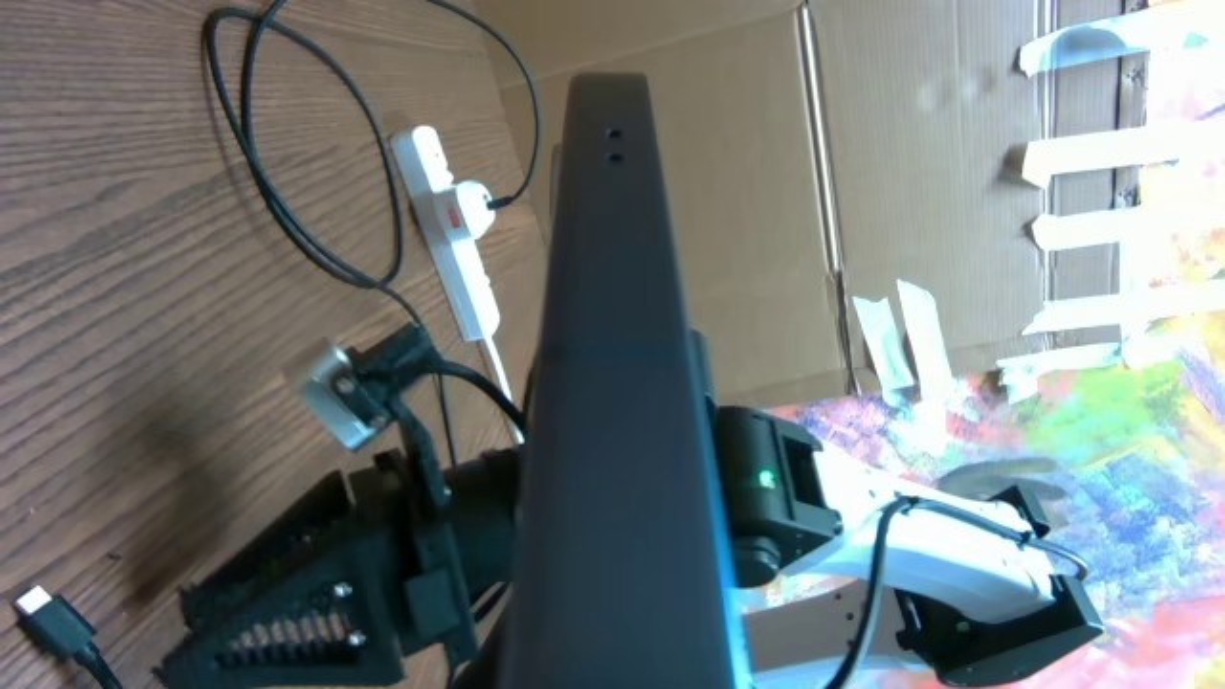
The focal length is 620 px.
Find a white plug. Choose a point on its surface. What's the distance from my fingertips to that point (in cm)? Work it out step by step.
Where the fingertips would meet: pixel (608, 565), depth ≈ 9.5 cm
White plug: pixel (452, 203), depth ≈ 55.7 cm
Forward = object depth - fingertip depth = 55.7 - 9.5 = 46.2 cm
Right of the fingertips ≈ -14.4 cm
Down from the fingertips ≈ -16.1 cm
Total distance = sqrt(forward^2 + right^2 + down^2) = sqrt(46.2^2 + (-14.4)^2 + (-16.1)^2) = 51.0 cm
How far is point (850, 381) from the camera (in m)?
1.033
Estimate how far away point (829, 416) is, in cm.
106.1
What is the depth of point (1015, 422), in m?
1.048
